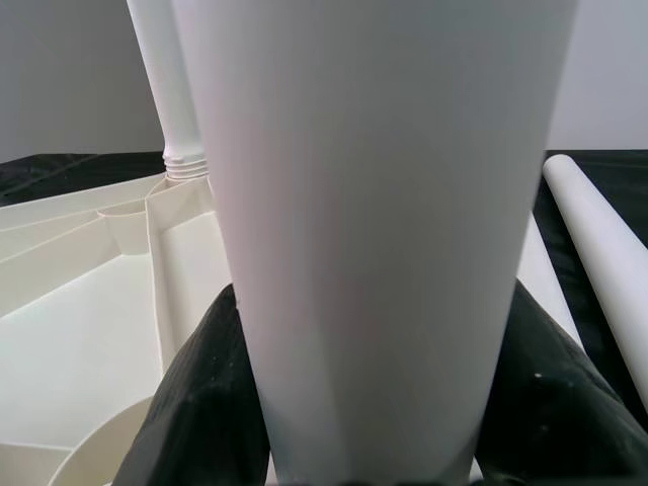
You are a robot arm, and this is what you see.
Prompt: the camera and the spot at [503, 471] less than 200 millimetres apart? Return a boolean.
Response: true

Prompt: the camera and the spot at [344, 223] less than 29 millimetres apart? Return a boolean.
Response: false

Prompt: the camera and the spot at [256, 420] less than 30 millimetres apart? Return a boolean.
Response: false

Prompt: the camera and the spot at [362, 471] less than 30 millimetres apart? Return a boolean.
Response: false

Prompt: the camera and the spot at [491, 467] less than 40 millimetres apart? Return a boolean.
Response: false

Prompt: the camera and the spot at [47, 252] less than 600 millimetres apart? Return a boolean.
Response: true

